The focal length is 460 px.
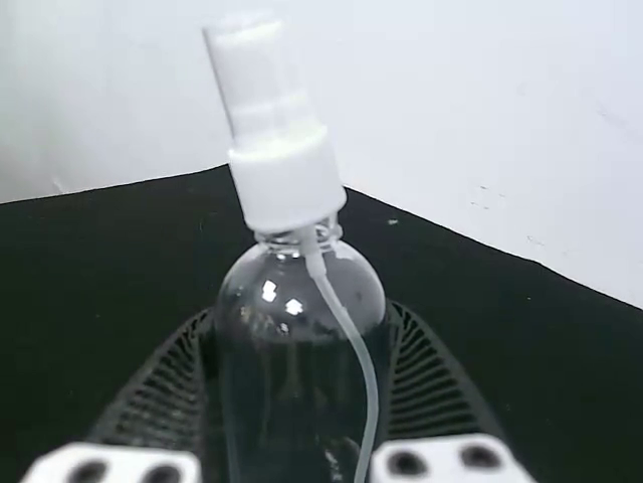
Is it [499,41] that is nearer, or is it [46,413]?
[46,413]

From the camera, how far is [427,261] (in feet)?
1.097

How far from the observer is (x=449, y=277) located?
1.033 feet

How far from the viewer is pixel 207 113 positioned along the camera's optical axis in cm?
68.4

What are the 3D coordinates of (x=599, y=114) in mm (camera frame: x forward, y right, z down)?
(321, 200, -87)

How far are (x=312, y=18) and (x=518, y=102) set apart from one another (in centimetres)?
22.9

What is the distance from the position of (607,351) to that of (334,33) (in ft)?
1.194

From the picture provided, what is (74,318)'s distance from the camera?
0.234m

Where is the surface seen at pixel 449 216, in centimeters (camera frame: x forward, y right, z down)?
(43.1, 12.7, -2.0)

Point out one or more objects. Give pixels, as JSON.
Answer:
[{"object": "capped bottle", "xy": [273, 341]}]

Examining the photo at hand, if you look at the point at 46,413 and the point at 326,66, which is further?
the point at 326,66

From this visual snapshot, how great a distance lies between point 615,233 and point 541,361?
15.3 centimetres

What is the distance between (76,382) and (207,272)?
10.0cm

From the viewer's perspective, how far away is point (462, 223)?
0.423 meters

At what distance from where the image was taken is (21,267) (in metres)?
0.268

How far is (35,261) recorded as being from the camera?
0.275 metres

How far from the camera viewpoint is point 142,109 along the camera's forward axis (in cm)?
83.0

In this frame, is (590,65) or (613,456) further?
(590,65)
